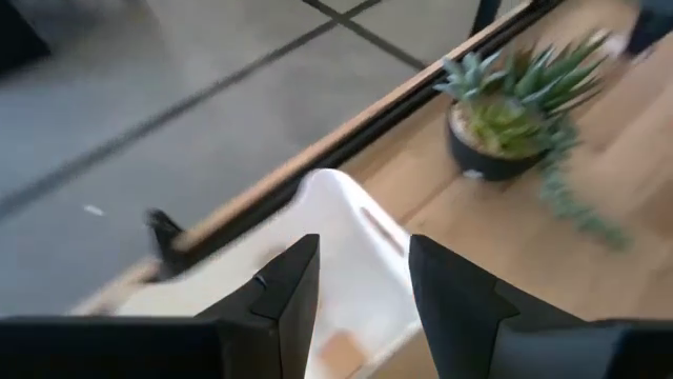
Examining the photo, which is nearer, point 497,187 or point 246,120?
point 497,187

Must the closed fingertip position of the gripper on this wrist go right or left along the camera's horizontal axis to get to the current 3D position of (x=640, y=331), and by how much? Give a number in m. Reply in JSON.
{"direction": "right", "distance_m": 0.022}

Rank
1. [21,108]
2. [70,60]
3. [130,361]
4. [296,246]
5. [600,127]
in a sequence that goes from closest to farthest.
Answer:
[130,361] → [296,246] → [600,127] → [21,108] → [70,60]

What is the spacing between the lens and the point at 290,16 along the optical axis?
7.371 ft

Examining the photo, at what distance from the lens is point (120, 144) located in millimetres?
1699

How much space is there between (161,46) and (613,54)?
93.80 inches

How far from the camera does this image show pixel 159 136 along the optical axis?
171.8cm

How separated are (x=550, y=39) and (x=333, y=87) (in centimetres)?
143.9

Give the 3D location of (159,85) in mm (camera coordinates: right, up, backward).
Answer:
(-1025, 610, -1934)

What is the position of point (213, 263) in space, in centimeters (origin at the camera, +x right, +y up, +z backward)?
(-9.8, -5.6, -26.7)

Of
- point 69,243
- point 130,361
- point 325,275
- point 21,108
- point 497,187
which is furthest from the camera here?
point 21,108

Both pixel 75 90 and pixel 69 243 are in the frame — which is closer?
pixel 69 243

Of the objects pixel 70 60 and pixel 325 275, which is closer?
pixel 325 275

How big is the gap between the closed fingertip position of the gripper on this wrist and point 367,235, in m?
0.20

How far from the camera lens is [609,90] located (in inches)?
16.30

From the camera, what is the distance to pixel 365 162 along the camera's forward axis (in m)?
0.38

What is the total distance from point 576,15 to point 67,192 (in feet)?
6.36

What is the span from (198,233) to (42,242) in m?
1.56

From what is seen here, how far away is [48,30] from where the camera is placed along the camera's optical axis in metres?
2.30

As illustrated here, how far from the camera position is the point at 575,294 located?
0.29m

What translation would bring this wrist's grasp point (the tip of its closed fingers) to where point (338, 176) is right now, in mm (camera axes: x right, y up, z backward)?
(-11, 32, -165)

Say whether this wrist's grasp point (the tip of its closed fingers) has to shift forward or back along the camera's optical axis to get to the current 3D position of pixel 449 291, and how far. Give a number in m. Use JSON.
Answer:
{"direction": "back", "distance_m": 0.032}

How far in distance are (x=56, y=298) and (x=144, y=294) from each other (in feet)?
4.75

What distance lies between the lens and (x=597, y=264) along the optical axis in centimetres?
30.0

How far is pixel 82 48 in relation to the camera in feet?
7.12

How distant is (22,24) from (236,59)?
125.8 centimetres

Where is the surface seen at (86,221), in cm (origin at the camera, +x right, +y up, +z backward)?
(-109.5, -12.6, -146.5)
